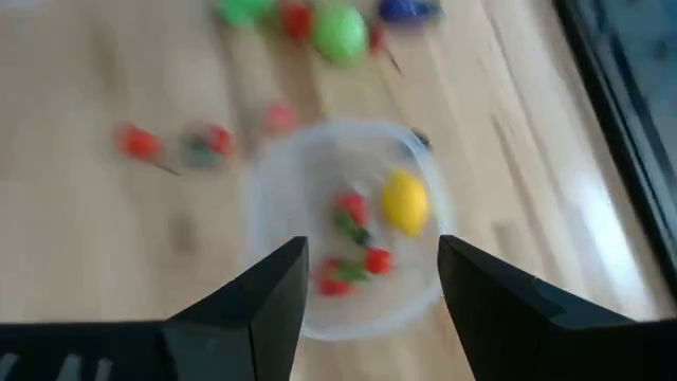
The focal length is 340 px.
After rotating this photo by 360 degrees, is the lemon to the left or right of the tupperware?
right
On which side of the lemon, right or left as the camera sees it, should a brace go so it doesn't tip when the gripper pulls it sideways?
left
